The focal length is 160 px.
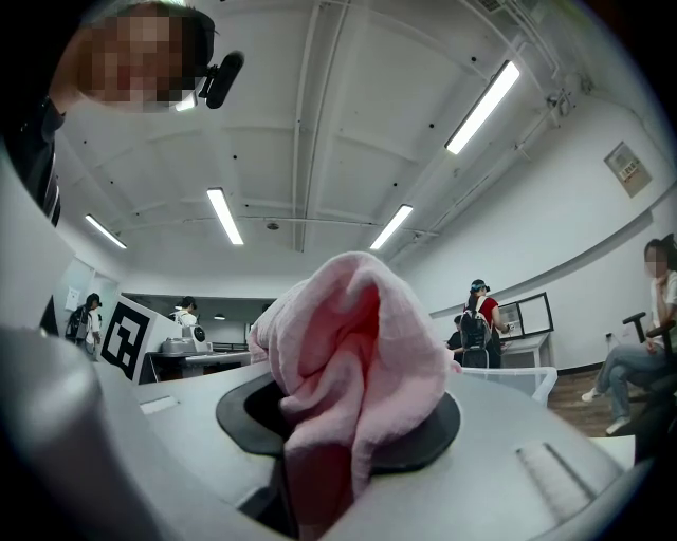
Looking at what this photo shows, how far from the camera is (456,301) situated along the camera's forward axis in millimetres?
2717

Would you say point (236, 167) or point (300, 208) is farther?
point (300, 208)

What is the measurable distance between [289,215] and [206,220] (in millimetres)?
1471

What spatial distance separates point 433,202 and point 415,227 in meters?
0.749

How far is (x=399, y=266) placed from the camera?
452.4 centimetres

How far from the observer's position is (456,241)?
8.720 ft

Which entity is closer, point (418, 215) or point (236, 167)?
point (236, 167)

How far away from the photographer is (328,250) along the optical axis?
4113 millimetres

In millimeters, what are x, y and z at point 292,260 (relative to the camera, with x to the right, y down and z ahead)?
(-1124, -315, 3764)

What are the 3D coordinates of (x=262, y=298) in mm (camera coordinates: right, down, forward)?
(-1677, 552, 3308)

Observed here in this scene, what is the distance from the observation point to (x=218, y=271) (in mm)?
3179

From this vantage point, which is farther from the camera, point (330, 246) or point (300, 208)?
point (330, 246)

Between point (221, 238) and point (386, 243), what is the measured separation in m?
4.113

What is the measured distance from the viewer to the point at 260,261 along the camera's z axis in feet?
11.611

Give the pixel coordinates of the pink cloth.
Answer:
(354, 349)

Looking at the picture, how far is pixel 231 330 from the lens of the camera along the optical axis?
6.167m

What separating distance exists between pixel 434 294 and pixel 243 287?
167.77 inches

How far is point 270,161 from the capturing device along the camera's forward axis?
1911 millimetres
